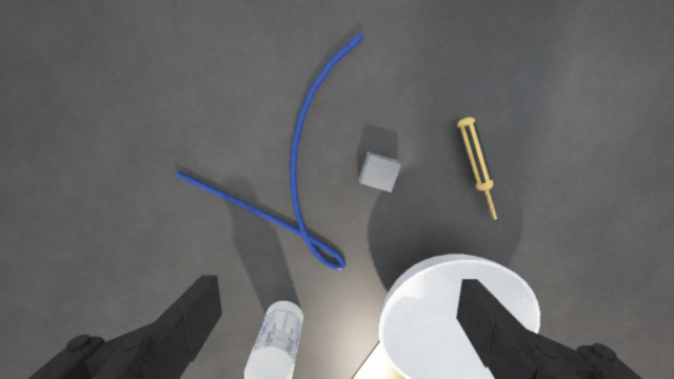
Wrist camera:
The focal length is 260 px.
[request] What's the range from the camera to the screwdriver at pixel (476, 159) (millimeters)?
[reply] 260 millimetres.
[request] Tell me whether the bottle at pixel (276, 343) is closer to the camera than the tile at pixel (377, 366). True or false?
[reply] True.
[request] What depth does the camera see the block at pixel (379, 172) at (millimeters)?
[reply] 262 millimetres.
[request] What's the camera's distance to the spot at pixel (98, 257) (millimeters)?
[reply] 316 millimetres.
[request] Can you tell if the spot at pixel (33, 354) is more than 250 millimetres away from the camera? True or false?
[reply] True.
